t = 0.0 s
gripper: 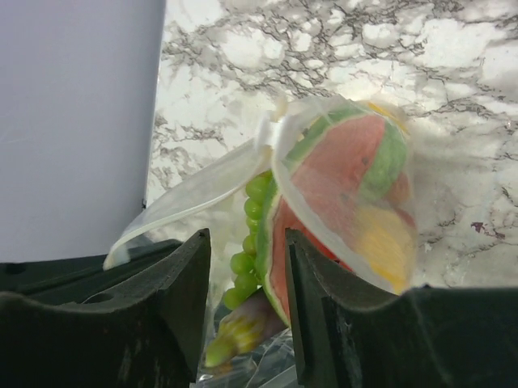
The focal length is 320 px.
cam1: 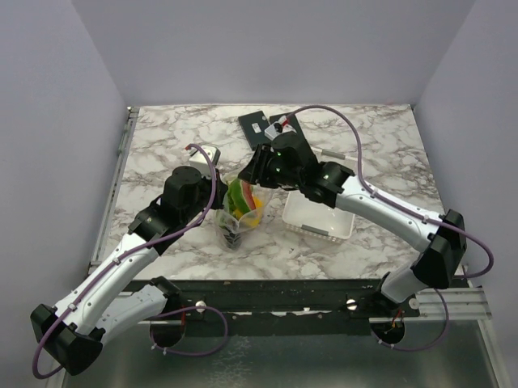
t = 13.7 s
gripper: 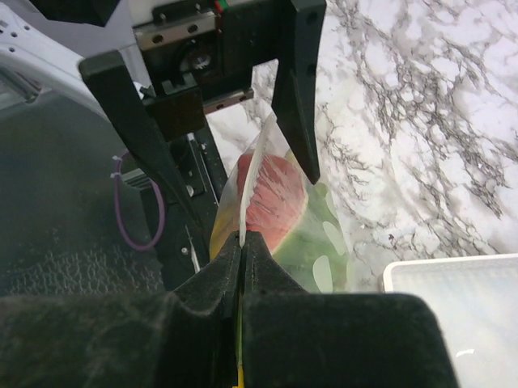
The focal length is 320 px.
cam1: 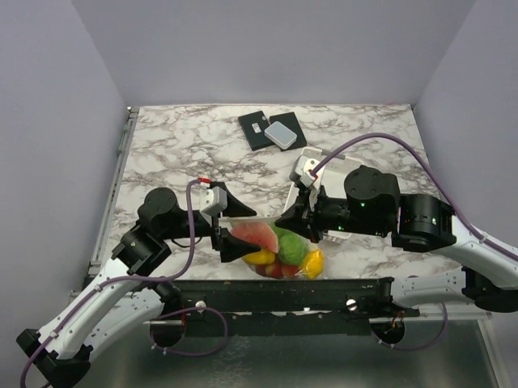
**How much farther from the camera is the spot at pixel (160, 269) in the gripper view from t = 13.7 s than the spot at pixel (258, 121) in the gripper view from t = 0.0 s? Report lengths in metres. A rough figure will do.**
0.10 meters

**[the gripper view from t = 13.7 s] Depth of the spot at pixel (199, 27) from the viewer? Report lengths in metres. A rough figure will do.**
0.18 meters

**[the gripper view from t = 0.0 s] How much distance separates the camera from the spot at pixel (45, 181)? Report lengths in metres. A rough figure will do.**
0.52 meters

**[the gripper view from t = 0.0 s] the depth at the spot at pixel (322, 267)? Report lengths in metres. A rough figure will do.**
0.09 meters

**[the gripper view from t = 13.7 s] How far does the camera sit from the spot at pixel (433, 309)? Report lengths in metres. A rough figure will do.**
0.46 meters

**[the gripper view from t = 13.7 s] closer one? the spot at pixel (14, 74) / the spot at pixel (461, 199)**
the spot at pixel (461, 199)

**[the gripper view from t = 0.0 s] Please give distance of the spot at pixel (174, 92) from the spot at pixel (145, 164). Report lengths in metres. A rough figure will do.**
0.18 meters

